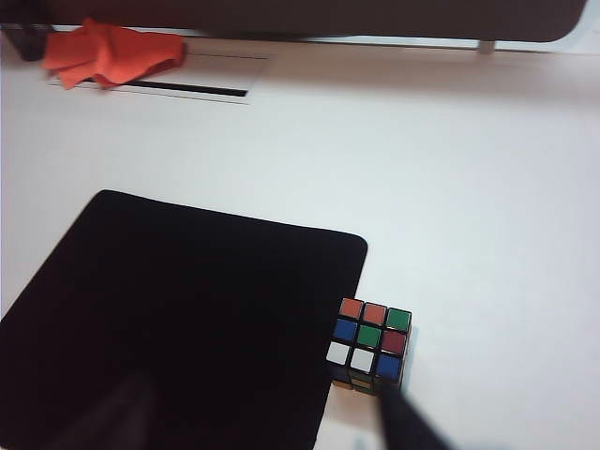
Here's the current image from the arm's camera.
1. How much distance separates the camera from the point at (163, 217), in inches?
20.4 inches, roughly.
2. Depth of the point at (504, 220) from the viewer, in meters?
It's about 0.439 meters away.
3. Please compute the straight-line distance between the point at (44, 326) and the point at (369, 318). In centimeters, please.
roughly 34.7 centimeters
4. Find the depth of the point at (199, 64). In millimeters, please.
Approximately 708 millimeters.
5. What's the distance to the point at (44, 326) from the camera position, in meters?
Looks like 0.453 meters.
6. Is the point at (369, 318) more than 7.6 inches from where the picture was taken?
Yes
